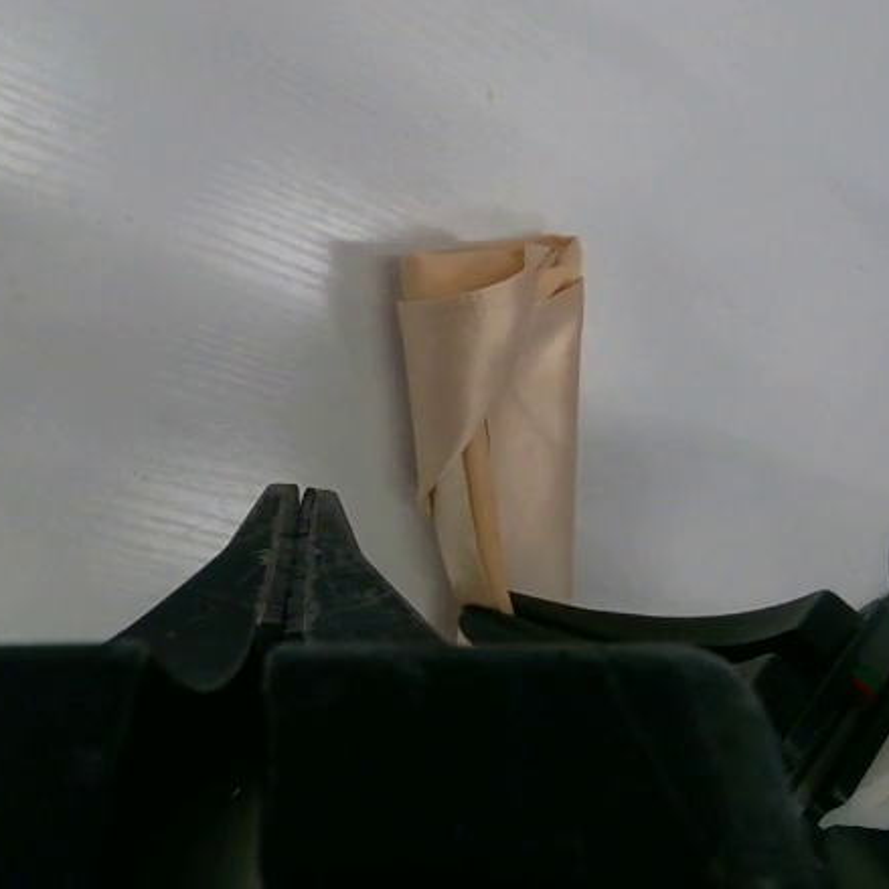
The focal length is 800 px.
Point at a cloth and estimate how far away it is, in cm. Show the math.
Location: (493, 312)
Edge pixels: (491, 244), (491, 606)
Size in the image = 606 − 244 = 362 px
Actual size ≈ 12.5 cm
Distance from the camera = focal length × actual size ÷ size in the image = 800 × 12.5 ÷ 362 = 27.6 cm
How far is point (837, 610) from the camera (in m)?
0.198
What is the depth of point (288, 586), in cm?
9.5
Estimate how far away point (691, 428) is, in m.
0.351
